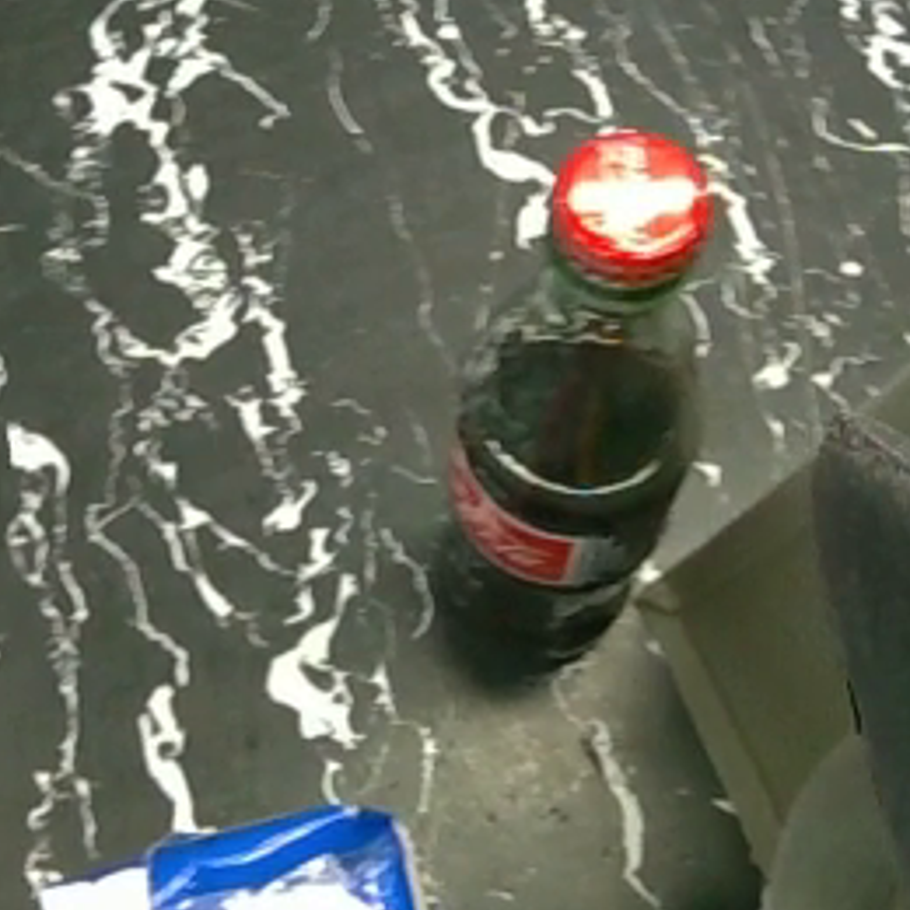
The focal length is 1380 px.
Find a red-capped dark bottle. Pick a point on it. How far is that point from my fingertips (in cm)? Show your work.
Where the fingertips would meet: pixel (398, 443), depth ≈ 14.9 cm
Red-capped dark bottle: pixel (575, 414), depth ≈ 29.0 cm
Ahead = object depth - fingertip depth = 29.0 - 14.9 = 14.1 cm
Right of the fingertips ≈ 3.6 cm
Down from the fingertips ≈ 1.2 cm
Straight-line distance = sqrt(ahead^2 + right^2 + down^2) = sqrt(14.1^2 + 3.6^2 + 1.2^2) = 14.6 cm
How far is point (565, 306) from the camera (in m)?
0.260
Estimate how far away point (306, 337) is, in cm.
53.0
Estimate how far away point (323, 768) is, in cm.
46.2
